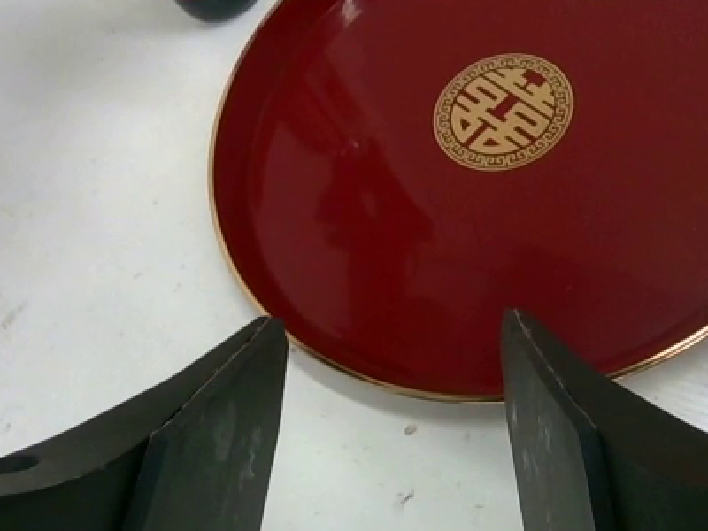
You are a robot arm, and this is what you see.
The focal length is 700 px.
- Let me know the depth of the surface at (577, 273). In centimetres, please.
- 28.7 cm
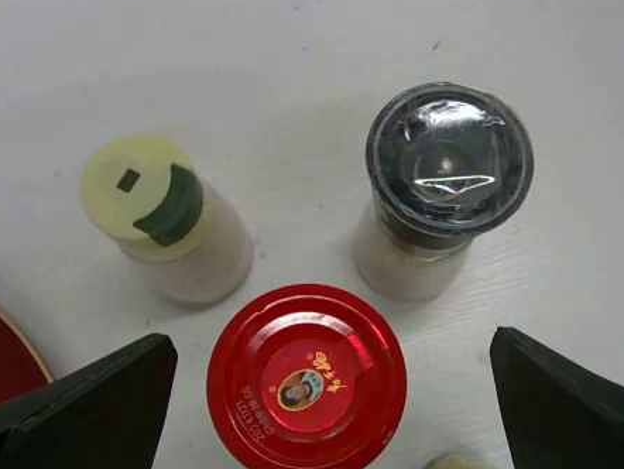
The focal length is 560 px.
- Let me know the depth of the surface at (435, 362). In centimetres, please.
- 30.9 cm
